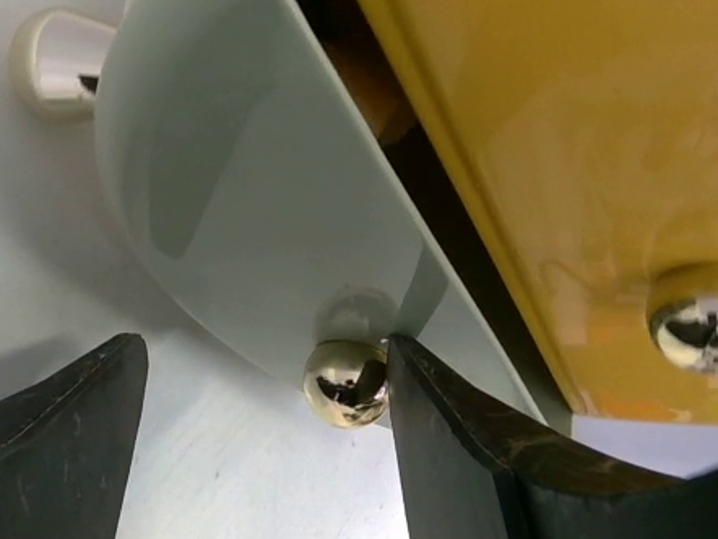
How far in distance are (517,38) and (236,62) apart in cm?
3.9

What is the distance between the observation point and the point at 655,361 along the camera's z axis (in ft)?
0.571

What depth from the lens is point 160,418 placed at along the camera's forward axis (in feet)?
0.585

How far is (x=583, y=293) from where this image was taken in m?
0.148

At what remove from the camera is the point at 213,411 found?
20.1cm

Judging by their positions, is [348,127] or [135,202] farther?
[135,202]

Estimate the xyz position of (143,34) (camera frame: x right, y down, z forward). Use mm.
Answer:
(-34, -37, 97)

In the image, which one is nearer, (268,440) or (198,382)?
(198,382)

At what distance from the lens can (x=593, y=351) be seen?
17.5cm

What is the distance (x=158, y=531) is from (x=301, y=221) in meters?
0.109

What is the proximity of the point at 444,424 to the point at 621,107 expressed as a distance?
5.3cm

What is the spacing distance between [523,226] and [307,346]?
2.50 inches

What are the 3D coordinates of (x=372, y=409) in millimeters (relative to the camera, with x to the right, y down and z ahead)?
(3, 35, 159)

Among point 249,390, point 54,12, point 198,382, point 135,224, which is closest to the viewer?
point 135,224

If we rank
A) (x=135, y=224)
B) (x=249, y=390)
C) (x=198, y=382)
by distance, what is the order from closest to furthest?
1. (x=135, y=224)
2. (x=198, y=382)
3. (x=249, y=390)

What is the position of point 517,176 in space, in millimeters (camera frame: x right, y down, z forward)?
(27, -16, 115)

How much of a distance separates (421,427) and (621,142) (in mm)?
56

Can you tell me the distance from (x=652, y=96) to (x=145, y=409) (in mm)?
143

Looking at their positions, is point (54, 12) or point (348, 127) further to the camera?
point (54, 12)

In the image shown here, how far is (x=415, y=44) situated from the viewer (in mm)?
91

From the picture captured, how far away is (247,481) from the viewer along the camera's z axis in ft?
0.703

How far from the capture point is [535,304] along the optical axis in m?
0.157

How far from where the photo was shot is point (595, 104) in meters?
0.097
